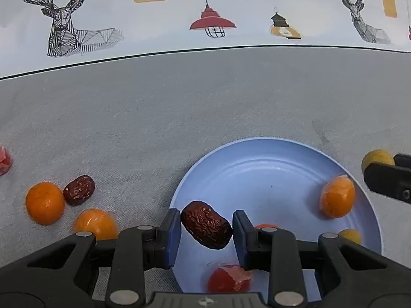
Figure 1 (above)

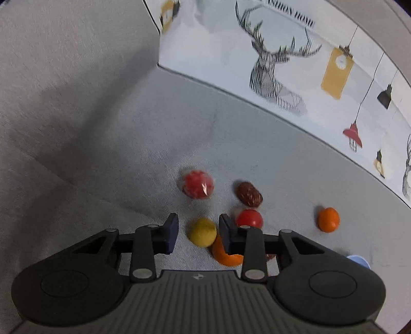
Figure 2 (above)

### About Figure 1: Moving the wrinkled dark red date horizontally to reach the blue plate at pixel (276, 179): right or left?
Right.

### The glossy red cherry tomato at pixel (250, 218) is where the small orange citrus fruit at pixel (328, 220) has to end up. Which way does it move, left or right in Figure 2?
Left.

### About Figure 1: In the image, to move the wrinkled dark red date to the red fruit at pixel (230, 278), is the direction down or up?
Down.

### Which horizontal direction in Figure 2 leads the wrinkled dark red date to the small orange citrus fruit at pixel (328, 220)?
Right.

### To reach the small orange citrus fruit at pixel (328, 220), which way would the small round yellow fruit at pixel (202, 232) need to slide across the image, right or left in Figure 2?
Right.

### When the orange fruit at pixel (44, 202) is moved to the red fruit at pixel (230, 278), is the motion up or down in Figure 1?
Down.

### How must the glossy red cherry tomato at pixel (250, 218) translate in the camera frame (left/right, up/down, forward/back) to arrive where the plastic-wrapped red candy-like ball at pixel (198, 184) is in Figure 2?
Left 5.2 cm; up 3.5 cm; back 0.1 cm.

